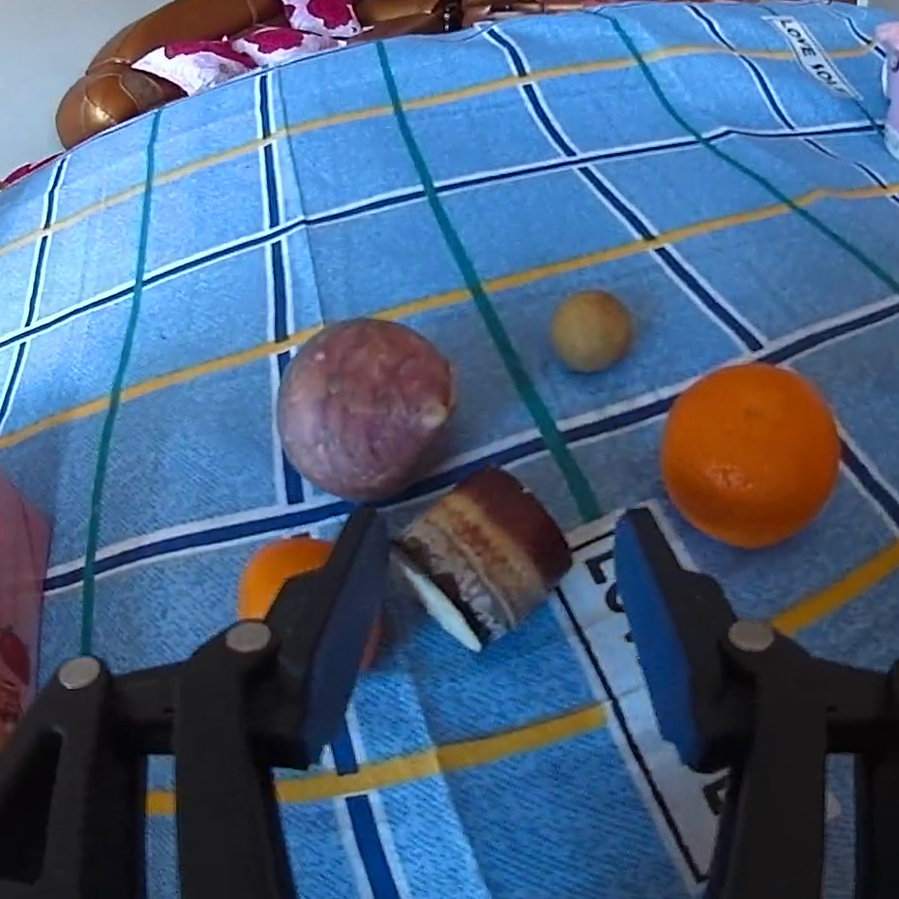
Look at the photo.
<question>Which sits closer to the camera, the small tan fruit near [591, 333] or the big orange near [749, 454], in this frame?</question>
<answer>The nearer one is the big orange.</answer>
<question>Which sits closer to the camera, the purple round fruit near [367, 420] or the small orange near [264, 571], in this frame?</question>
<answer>The nearer one is the small orange.</answer>
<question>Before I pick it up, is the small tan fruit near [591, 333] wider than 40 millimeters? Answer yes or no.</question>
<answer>no</answer>
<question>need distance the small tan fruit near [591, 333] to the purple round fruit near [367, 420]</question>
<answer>Approximately 7.6 centimeters.</answer>
